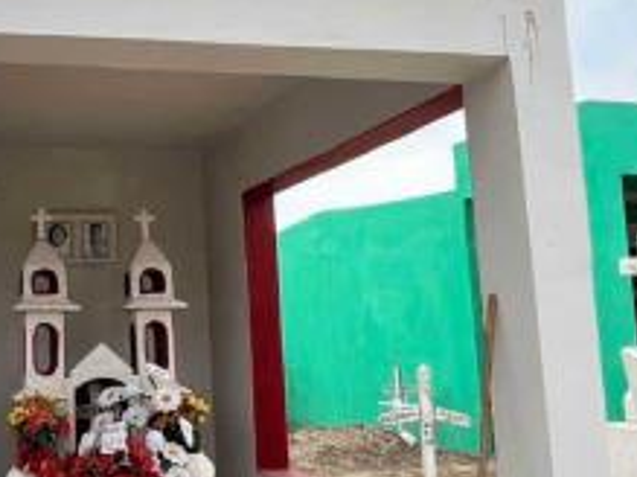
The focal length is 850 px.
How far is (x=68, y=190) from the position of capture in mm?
6049

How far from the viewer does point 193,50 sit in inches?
120

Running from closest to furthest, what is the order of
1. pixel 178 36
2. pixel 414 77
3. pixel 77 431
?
1. pixel 178 36
2. pixel 414 77
3. pixel 77 431

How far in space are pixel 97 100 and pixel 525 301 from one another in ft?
9.13

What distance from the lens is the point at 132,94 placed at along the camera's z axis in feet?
16.2

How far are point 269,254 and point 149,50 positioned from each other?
9.86 ft

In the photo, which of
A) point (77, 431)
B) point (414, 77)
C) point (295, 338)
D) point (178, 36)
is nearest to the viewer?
point (178, 36)

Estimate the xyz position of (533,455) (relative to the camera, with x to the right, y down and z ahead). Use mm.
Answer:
(738, 796, 3415)

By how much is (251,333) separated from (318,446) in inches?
251

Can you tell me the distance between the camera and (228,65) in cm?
323

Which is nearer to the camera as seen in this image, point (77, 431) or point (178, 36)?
point (178, 36)

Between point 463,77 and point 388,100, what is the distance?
22.9 inches

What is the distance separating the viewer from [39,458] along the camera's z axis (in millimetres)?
4695

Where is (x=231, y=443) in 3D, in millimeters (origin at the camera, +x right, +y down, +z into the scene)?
(-660, 1466, 6111)

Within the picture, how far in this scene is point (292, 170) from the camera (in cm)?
512

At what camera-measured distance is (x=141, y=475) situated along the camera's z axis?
15.0ft

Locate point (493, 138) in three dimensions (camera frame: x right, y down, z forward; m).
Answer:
(0.63, -0.39, 3.60)

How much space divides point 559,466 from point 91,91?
308 cm

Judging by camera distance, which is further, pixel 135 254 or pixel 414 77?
pixel 135 254

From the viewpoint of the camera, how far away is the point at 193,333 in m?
6.35

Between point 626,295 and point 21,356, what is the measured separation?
21.8 ft

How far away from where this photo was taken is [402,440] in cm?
1171
